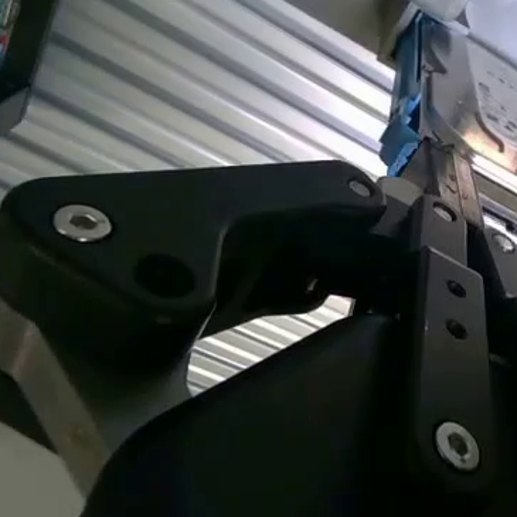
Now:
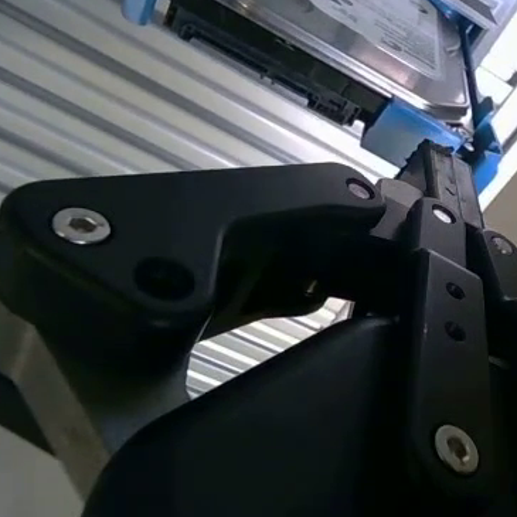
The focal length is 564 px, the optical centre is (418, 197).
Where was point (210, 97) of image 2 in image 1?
hidden
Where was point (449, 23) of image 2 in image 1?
out of view
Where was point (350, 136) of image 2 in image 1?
hidden
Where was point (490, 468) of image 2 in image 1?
on the gripper
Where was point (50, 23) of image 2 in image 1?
[197, 106]
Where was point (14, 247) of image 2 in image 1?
on the gripper
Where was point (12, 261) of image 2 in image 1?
on the gripper
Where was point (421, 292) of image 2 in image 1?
on the gripper
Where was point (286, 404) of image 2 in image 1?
on the gripper
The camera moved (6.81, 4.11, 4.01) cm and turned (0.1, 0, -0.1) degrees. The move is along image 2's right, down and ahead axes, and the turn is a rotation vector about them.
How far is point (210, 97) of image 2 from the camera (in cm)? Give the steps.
Same point in image 1: hidden, so can't triangulate
Depth by eye ~ 33.6 cm
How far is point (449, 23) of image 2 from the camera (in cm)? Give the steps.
Same point in image 1: out of view, so can't triangulate
Depth by eye ~ 26.2 cm
